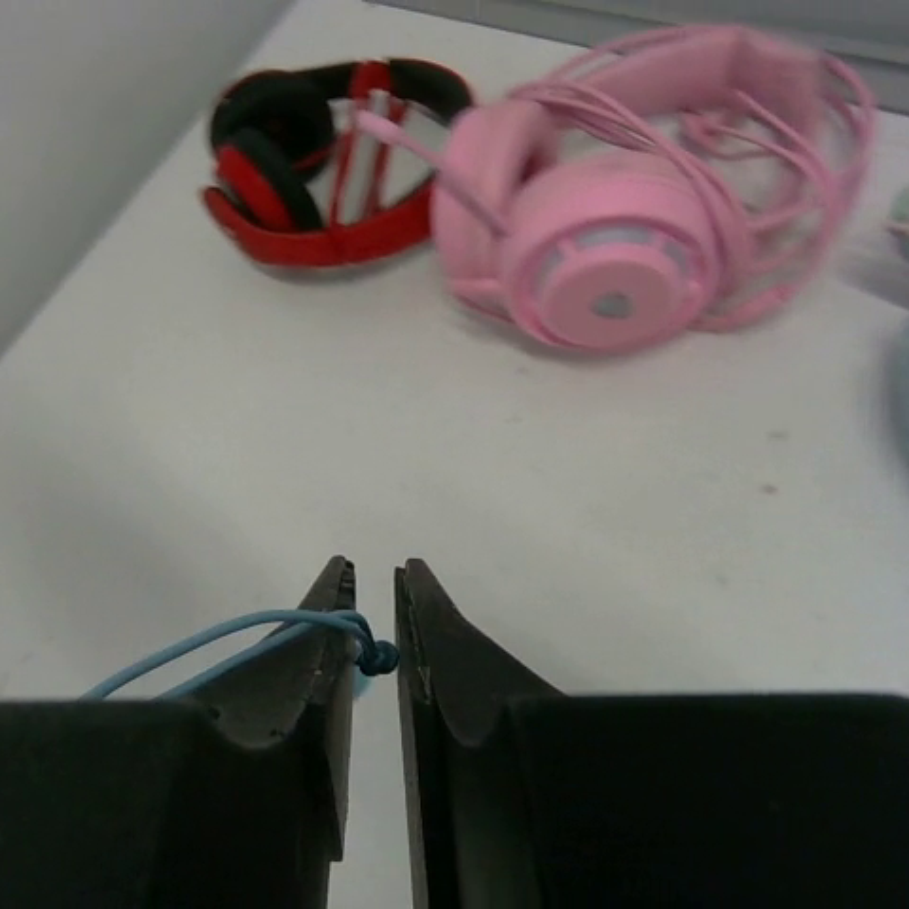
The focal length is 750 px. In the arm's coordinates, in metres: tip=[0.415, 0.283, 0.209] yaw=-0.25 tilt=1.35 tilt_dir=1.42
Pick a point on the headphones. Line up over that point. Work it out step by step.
Headphones: at (625, 247)
Spot straight below the gripper: (591, 722)
Offset right in the image ≈ 0.057 m
Offset up in the image ≈ 0.177 m
Image right, in the arm's axes = (cos(yaw), sin(yaw)) = (cos(-0.25), sin(-0.25)) = (0.969, -0.247)
Image up, in the arm's axes = (-sin(yaw), cos(yaw)) = (0.247, 0.969)
Move = offset right × image right + offset up × image up = 0.057 × (0.969, -0.247) + 0.177 × (0.247, 0.969) = (0.099, 0.157) m
Goal = tip + move = (0.415, 0.283) + (0.099, 0.157) = (0.514, 0.440) m
Length of the move = √(0.099² + 0.157²) = 0.186 m
Lined up to begin with (within 0.02 m)? 0.186 ≥ 0.02, so no
